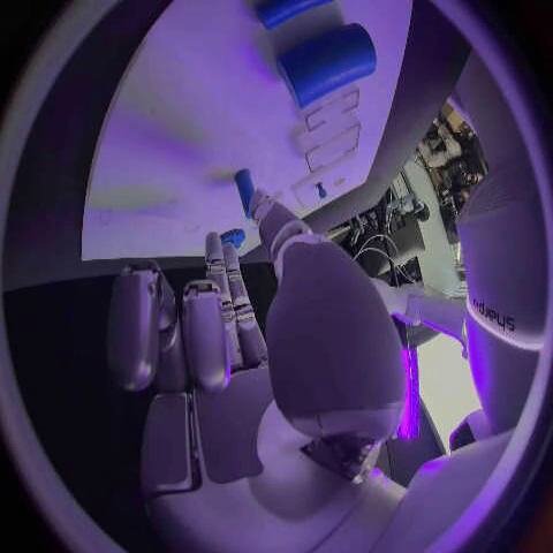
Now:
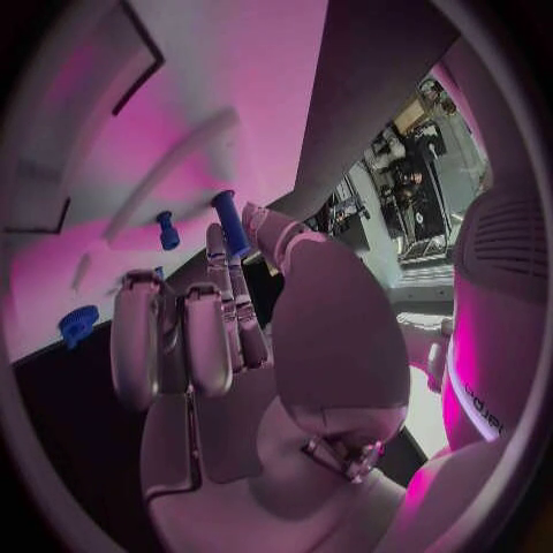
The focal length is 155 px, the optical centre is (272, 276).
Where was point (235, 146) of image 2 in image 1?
[350, 161]
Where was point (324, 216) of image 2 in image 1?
[382, 211]
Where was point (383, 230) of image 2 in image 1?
[440, 233]
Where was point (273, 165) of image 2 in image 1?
[359, 168]
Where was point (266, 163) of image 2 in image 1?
[357, 167]
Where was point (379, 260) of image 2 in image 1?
[435, 264]
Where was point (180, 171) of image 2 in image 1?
[333, 167]
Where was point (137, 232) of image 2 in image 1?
[305, 187]
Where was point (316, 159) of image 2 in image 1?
[378, 165]
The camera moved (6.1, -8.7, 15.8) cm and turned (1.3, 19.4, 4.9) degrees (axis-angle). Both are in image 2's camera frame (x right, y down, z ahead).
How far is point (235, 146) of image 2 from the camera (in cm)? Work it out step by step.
In image 1: (350, 161)
Lens distortion: too large to triangulate
Depth ~ 8.6 cm
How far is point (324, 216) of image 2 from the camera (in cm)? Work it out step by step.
In image 1: (382, 211)
Lens distortion: too large to triangulate
Depth ~ 63.3 cm
